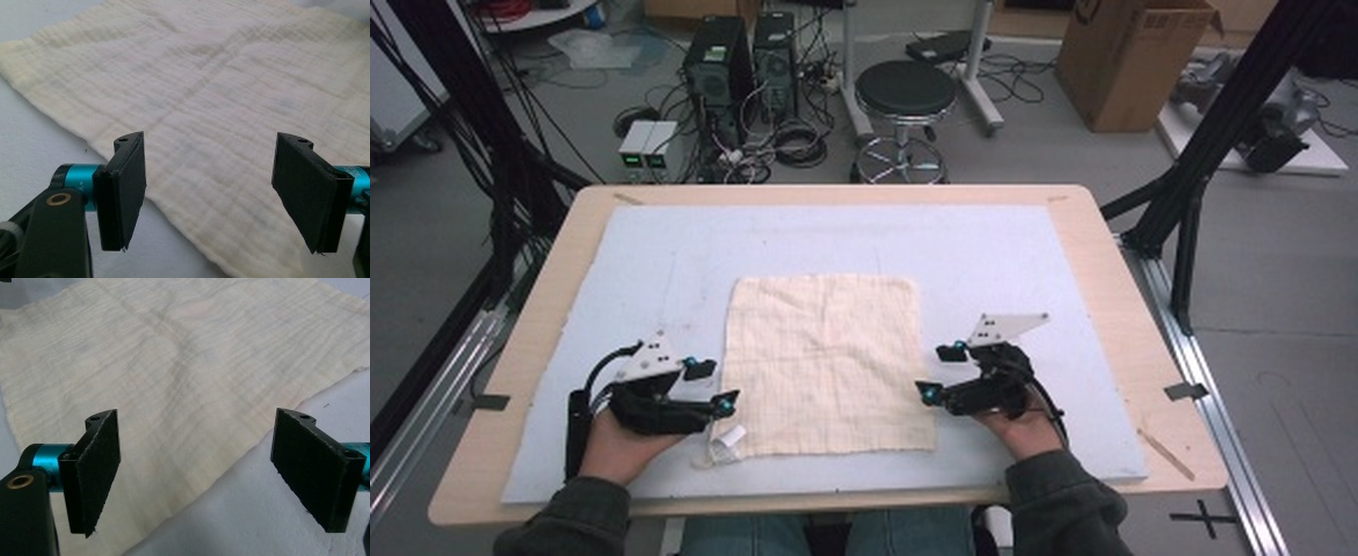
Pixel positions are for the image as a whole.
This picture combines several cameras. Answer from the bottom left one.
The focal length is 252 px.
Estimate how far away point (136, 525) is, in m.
0.131
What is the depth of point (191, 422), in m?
0.165
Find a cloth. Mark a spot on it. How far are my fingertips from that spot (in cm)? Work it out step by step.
Where the fingertips would meet: at (189, 431), depth ≈ 11.2 cm
Cloth: at (168, 352), depth ≈ 20.9 cm
Ahead = object depth − fingertip depth = 20.9 − 11.2 = 9.7 cm
Right of the fingertips ≈ -1.0 cm
Down from the fingertips ≈ -6.0 cm
Total distance = √(ahead² + right² + down²) = √(9.7² + (-1.0)² + (-6.0)²) = 11.4 cm
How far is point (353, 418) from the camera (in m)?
0.150
